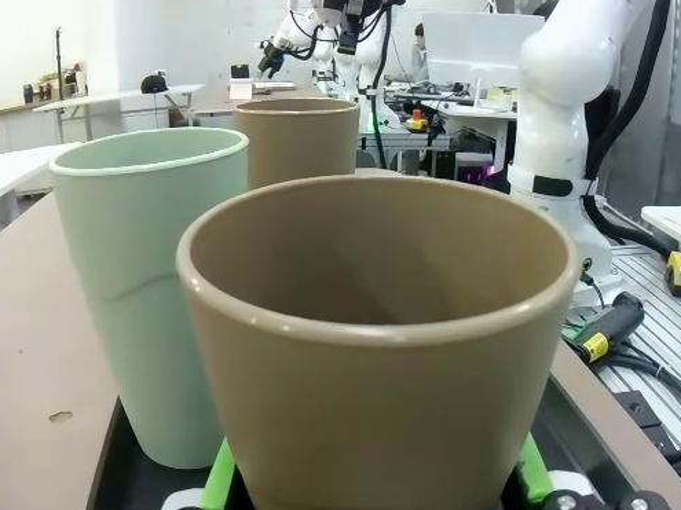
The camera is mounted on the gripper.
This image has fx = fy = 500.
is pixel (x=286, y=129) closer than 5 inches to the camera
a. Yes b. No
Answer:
b.
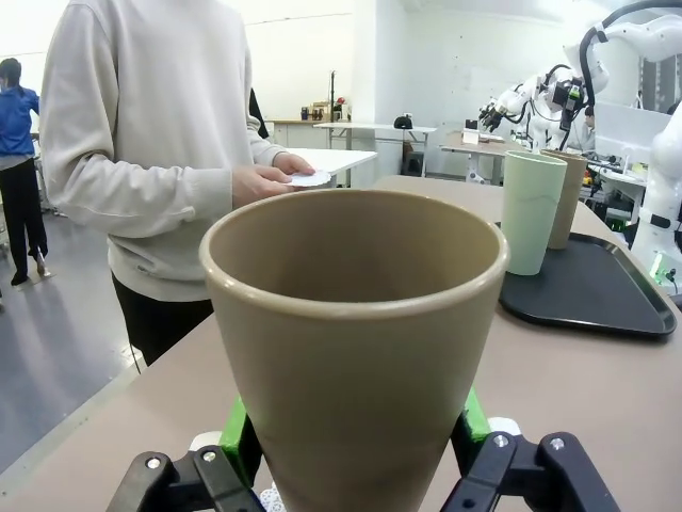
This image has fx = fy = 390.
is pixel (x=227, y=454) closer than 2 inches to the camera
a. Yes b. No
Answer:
b.
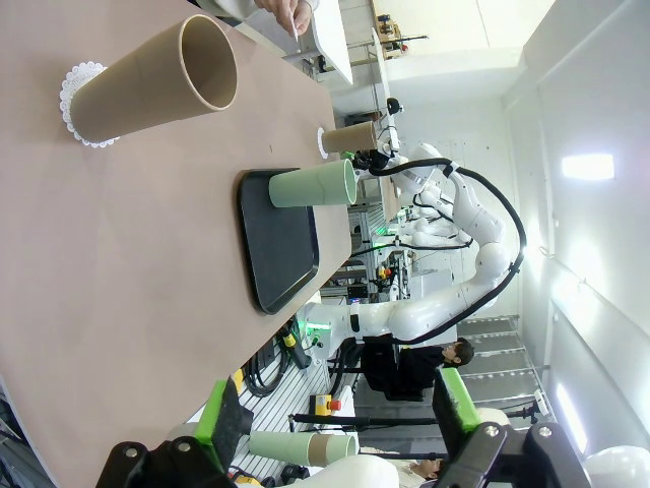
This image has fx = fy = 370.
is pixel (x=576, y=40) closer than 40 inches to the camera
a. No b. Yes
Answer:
a.
